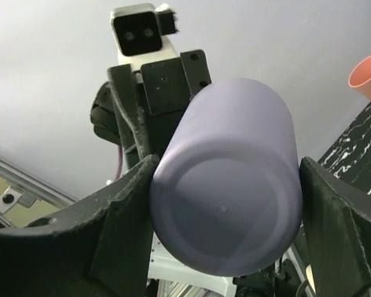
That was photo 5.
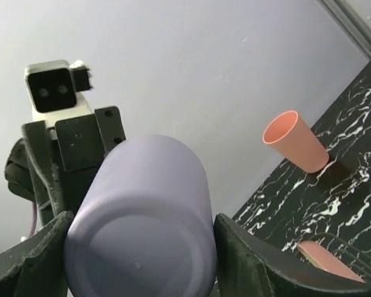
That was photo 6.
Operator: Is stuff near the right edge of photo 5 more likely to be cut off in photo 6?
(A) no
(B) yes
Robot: (A)
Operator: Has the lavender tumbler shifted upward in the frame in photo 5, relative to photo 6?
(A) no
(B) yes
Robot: (B)
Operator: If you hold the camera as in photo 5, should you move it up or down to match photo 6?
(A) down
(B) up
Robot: (B)
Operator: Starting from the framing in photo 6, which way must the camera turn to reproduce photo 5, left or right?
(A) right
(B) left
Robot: (B)
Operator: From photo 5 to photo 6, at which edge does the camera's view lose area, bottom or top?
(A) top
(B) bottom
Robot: (B)
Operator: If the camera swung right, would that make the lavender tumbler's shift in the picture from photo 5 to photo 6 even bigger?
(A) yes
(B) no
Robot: (A)
